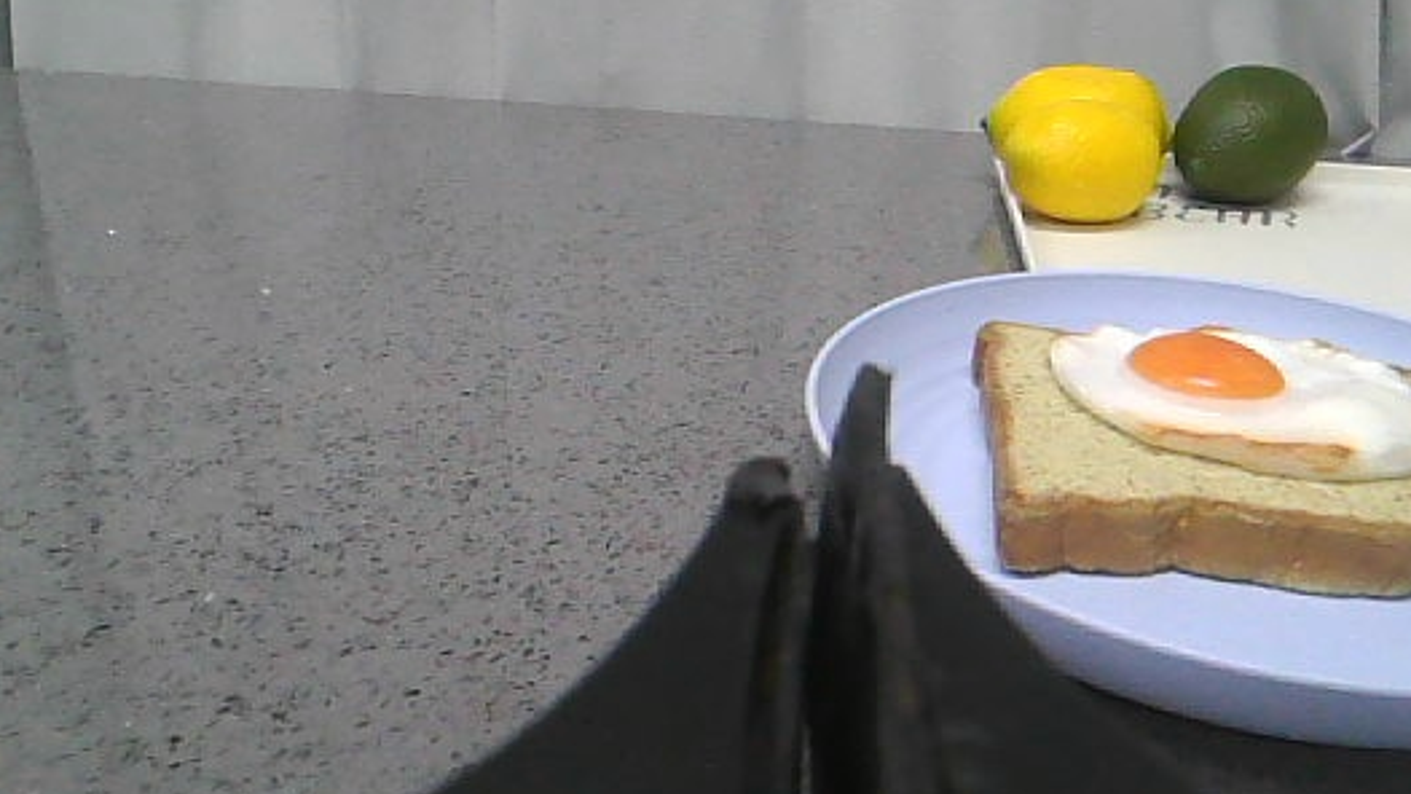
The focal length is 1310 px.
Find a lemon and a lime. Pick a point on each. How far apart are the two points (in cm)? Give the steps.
Lemon: at (1082, 156), depth ≈ 57.6 cm
Lime: at (1254, 130), depth ≈ 62.0 cm
Difference in the image plane ≈ 9.0 cm
Depth difference = 62.0 − 57.6 = 4.4 cm
Distance = √(difference in the image plane² + depth difference²) = √(9.0² + 4.4²) = 10.0 cm
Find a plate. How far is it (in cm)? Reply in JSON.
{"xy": [1254, 685], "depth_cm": 23.9}
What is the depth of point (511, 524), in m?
0.329
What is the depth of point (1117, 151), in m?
0.579
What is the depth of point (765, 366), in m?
0.435
